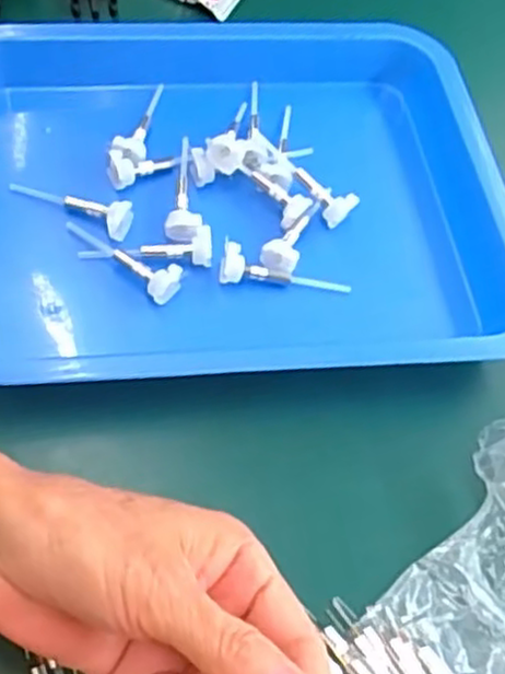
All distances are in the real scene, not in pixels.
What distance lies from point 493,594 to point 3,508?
210mm

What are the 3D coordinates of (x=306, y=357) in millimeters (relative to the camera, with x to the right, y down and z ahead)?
(23, 10, 357)

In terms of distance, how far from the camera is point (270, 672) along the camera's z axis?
0.730 ft

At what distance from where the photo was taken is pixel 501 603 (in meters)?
0.34

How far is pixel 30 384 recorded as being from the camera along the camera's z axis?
32.4cm

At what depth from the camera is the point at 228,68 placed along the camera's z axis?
466 mm

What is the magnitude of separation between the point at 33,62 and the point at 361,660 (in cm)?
34.6

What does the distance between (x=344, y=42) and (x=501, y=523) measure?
0.927 ft

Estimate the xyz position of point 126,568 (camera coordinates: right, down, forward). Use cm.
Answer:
(-3.7, 6.8, 22.7)

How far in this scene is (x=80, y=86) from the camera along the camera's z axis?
1.481 ft

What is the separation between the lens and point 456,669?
319mm

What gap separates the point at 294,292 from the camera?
0.40 metres

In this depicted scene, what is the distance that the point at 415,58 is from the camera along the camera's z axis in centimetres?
48.0

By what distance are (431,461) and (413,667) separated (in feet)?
0.34

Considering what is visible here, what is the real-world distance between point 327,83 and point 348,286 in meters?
0.14

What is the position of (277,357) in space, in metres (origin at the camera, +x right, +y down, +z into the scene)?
(0.010, 0.010, 0.353)

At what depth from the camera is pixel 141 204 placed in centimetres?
41.5
